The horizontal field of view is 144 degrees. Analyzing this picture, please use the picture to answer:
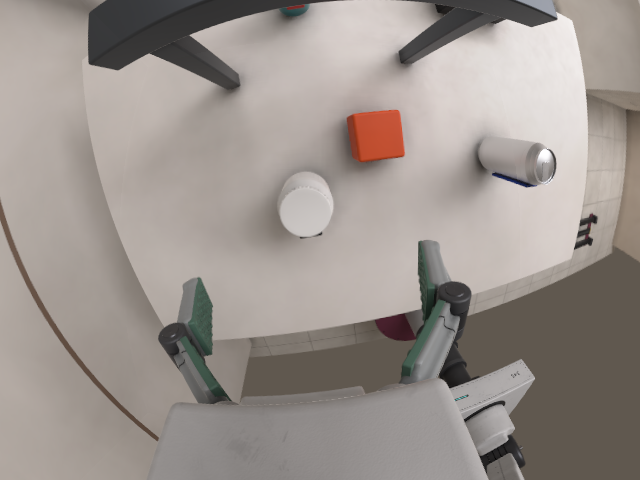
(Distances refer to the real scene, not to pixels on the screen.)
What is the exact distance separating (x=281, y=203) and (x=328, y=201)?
50 millimetres

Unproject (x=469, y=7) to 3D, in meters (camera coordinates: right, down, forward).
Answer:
(0.092, -0.144, 0.091)

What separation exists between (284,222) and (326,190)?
0.060 meters

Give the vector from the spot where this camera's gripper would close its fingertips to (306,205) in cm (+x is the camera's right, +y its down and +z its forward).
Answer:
(-0.8, -5.9, 11.2)

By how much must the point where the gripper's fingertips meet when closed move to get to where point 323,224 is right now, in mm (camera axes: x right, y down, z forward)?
(10, -40, 121)

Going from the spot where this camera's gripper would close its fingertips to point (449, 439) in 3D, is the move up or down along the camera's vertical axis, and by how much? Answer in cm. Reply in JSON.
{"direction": "down", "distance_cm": 1.8}

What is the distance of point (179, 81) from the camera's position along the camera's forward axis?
0.275 m

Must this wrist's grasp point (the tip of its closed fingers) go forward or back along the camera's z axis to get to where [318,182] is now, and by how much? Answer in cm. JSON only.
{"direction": "forward", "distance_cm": 12.7}

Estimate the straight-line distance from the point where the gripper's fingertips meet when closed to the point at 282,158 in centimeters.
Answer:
22.5

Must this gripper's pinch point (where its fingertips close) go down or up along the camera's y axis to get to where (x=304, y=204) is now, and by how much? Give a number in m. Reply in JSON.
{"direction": "up", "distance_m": 0.060}

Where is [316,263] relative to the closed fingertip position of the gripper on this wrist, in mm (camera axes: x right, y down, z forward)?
(1, 14, 242)

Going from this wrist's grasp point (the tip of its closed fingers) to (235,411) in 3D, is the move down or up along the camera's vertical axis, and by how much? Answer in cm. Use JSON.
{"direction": "down", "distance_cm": 2.0}

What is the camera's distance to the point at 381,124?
27.3 cm

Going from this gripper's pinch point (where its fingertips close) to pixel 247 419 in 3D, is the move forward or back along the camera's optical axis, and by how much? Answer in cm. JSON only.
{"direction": "back", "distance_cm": 10.7}

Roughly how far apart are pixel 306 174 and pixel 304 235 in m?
0.083

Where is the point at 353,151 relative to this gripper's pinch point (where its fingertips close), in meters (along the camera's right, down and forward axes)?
(0.050, -0.137, 0.157)

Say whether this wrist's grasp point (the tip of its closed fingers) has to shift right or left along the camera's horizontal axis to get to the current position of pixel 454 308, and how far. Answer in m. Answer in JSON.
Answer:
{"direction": "right", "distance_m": 0.063}

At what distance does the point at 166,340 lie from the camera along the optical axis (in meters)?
0.097

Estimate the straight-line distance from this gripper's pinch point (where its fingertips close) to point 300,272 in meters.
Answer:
0.250

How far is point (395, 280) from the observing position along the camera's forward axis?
1.376 feet
